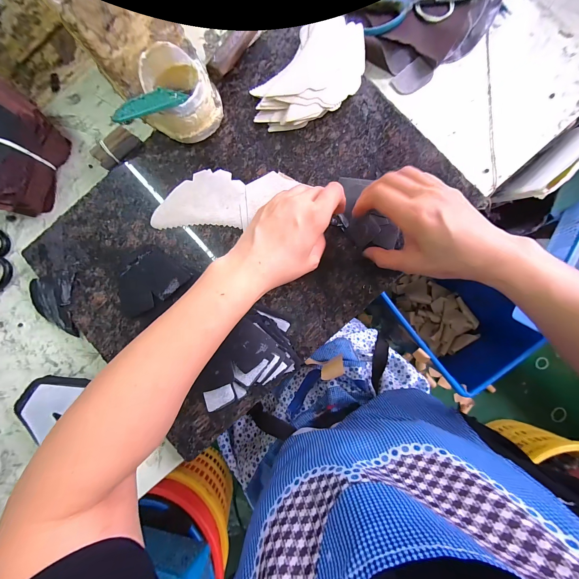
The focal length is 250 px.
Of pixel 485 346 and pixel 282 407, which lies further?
pixel 485 346

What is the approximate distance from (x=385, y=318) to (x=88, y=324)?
3.353ft

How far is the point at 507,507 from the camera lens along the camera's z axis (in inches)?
6.09

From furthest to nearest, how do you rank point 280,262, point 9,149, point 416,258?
point 9,149 → point 416,258 → point 280,262

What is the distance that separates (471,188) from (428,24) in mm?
240

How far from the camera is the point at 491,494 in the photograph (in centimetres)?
16.2

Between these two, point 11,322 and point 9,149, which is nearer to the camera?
point 9,149

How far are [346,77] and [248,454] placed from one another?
54.7 centimetres

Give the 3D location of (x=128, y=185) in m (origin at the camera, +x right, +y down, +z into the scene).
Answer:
(-0.212, -0.137, 0.329)

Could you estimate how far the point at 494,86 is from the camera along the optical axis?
1.096ft

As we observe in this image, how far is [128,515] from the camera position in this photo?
0.591 feet

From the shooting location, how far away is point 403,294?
882mm

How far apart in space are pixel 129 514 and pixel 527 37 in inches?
27.01

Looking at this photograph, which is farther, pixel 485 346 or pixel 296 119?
pixel 485 346

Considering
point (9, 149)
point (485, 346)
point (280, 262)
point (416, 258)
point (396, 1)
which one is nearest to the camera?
point (280, 262)

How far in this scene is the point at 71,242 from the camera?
13.04 inches

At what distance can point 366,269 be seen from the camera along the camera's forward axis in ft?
1.024

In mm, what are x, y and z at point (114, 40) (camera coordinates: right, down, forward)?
(-183, -260, 259)

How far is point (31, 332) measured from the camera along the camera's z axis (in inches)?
13.88

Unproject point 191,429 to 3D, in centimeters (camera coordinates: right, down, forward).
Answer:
(-12.4, 17.7, 31.3)

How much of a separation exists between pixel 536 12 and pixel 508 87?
11.3 cm

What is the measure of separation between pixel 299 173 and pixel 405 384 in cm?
34.7

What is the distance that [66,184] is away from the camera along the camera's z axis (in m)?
0.357
